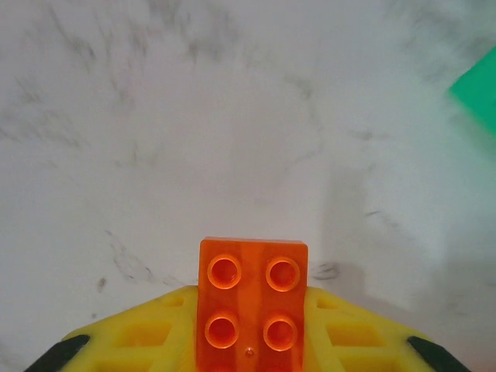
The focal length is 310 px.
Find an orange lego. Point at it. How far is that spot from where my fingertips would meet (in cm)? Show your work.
Where the fingertips would meet: at (249, 306), depth: about 9.3 cm
Orange lego: at (252, 299), depth: about 8.3 cm
Forward = object depth - fingertip depth = 8.3 - 9.3 = -1.0 cm
Right of the fingertips: about 0.1 cm
Down from the fingertips: about -0.6 cm
Straight-line distance = sqrt(forward^2 + right^2 + down^2) = sqrt((-1.0)^2 + 0.1^2 + (-0.6)^2) = 1.2 cm
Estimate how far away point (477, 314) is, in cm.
13.6
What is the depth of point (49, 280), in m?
0.164
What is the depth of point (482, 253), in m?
0.140
